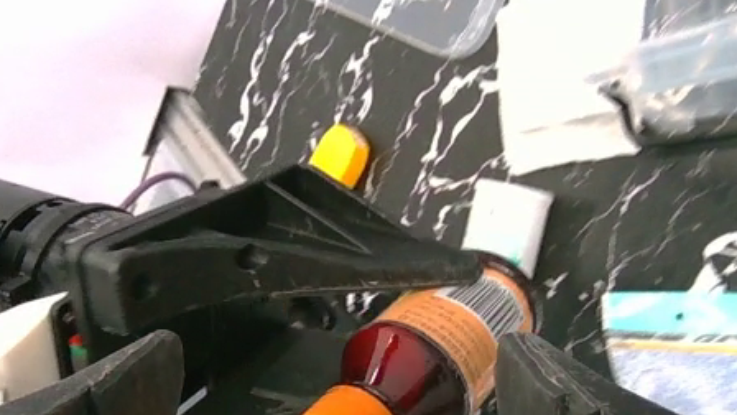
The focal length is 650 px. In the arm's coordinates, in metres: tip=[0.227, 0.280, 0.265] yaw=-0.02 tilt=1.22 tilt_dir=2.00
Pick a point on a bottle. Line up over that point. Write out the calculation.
Bottle: pixel (446, 354)
Going straight down, the gripper lands at: (726, 346)
Offset right in the picture ≈ -0.009 m
Offset up in the picture ≈ -0.003 m
Picture right, in the arm's axes = (cos(yaw), sin(yaw)) = (cos(-0.02), sin(-0.02)) = (1.000, -0.020)
Picture up, in the arm's axes = (-sin(yaw), cos(yaw)) = (0.020, 1.000)
Move = offset right × picture right + offset up × picture up = -0.009 × (1.000, -0.020) + (-0.003) × (0.020, 1.000) = (-0.009, -0.003) m
Target = tip + move = (0.227, 0.280) + (-0.009, -0.003) = (0.218, 0.277) m
Length of the move = √((-0.009)² + (-0.003)²) = 0.009 m
Already lined up (within 0.02 m)? 0.009 < 0.02, so yes
